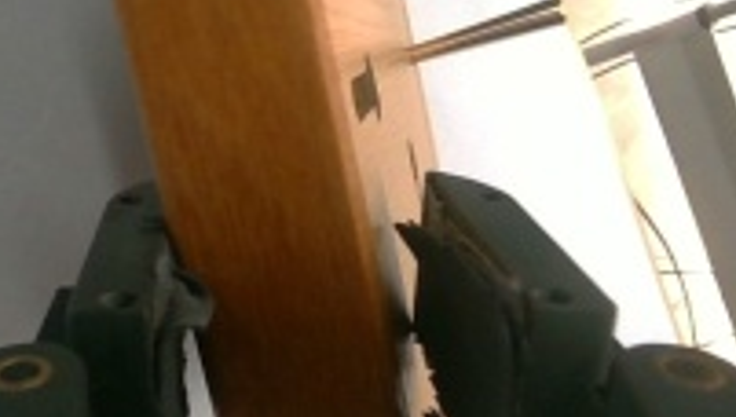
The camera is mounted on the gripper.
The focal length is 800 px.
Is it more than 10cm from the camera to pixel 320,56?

nope

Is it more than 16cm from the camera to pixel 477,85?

yep

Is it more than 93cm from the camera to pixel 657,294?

nope

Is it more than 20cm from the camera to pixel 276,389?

nope

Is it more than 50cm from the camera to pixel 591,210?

nope

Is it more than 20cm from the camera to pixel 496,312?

nope

